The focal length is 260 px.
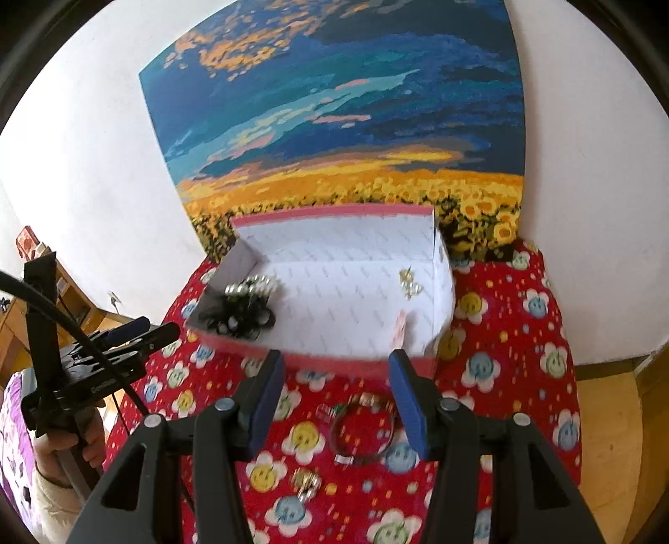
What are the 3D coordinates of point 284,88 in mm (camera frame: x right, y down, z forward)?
(-56, -218, 211)

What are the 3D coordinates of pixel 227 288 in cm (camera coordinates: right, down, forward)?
(-13.6, -0.2, 30.1)

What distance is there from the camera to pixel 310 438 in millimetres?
200

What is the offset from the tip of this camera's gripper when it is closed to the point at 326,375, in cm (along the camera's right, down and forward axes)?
(-1.1, 4.6, 11.0)

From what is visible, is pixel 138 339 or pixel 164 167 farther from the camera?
pixel 164 167

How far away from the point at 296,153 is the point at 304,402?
0.876 feet

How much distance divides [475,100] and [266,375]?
28.2cm

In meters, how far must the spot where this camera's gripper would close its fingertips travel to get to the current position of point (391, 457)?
0.12

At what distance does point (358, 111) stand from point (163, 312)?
38.38 inches

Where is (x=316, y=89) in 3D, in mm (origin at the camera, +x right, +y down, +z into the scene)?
(-21, -208, 206)

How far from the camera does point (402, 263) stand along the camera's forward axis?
316 mm

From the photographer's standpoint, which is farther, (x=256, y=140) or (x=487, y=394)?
(x=256, y=140)

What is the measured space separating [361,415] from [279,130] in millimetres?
307

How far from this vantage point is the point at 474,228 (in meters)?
0.27

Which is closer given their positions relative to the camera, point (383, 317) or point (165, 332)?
point (165, 332)

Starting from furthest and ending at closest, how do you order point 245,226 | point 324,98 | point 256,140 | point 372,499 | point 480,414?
1. point 245,226
2. point 256,140
3. point 324,98
4. point 480,414
5. point 372,499

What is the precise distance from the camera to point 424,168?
0.24 meters

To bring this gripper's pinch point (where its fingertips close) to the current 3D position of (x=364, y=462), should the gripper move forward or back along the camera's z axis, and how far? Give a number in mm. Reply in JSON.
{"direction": "forward", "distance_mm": 47}

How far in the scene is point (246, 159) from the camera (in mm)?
282

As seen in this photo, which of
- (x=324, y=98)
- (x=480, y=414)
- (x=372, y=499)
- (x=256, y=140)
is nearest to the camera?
(x=372, y=499)

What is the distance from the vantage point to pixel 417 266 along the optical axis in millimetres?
306

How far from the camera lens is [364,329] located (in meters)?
0.26

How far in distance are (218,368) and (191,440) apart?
0.24 metres

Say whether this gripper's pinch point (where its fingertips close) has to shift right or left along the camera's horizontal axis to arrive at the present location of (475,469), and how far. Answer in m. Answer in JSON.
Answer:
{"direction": "right", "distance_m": 0.034}

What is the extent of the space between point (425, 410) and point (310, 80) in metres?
0.29

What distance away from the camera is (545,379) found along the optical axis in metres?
0.17

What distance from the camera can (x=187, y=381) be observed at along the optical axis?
26.9 cm
